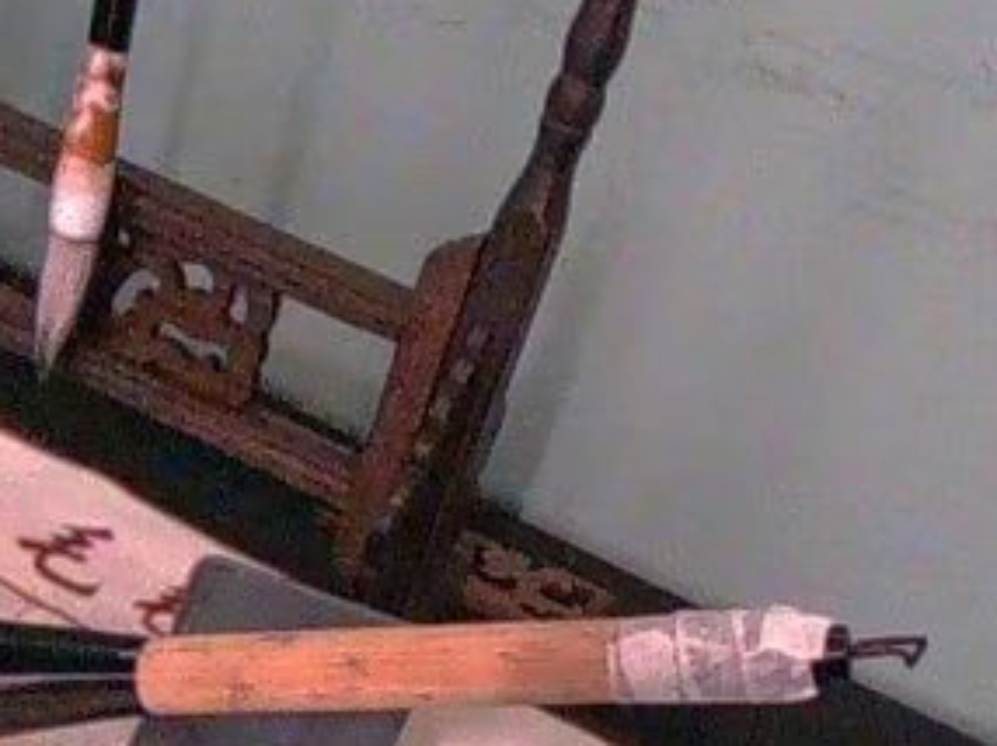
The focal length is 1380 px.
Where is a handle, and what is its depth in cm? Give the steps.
Location: (702, 653)
Endpoints: (137, 678), (830, 651)
Apparent size = sqrt((830 - 137)^2 + (678 - 651)^2) = 694 px
Actual size: about 11.4 cm
Distance from the camera = focal length * actual size / apparent size = 1380 * 11.4 / 694 = 22.7 cm
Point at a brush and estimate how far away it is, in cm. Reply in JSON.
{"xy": [81, 193], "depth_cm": 30.9}
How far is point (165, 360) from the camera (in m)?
0.337
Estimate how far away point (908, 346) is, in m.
0.410
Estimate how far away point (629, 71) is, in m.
0.404
